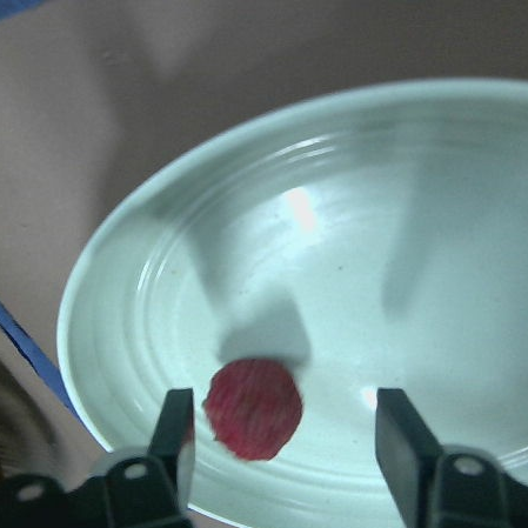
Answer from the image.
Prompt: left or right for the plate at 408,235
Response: right

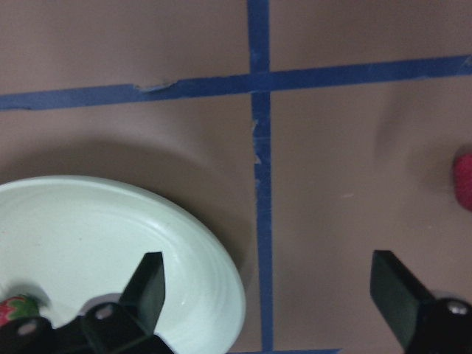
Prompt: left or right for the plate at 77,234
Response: left

